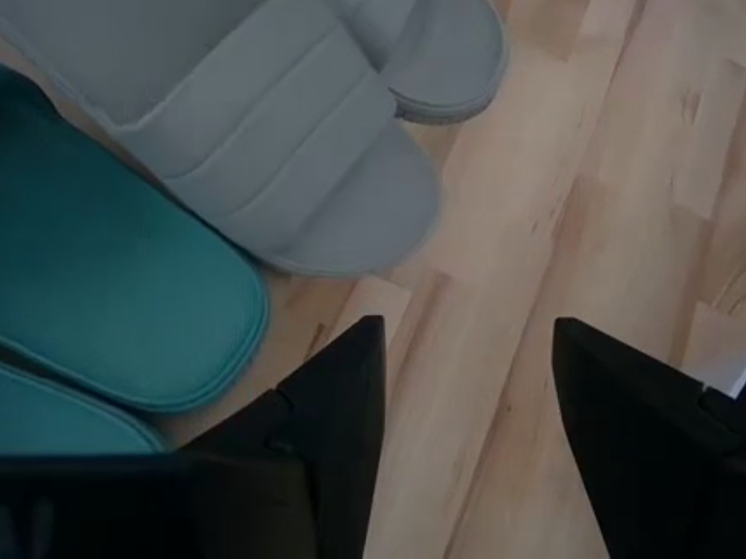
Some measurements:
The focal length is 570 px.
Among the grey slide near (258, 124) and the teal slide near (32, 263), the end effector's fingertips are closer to the grey slide.
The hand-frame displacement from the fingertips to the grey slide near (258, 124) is 7.5 cm to the left, 2.6 cm up and 13.4 cm forward.
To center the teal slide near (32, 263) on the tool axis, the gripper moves 16.9 cm to the left and 2.8 cm down.
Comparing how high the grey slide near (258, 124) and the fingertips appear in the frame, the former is higher.
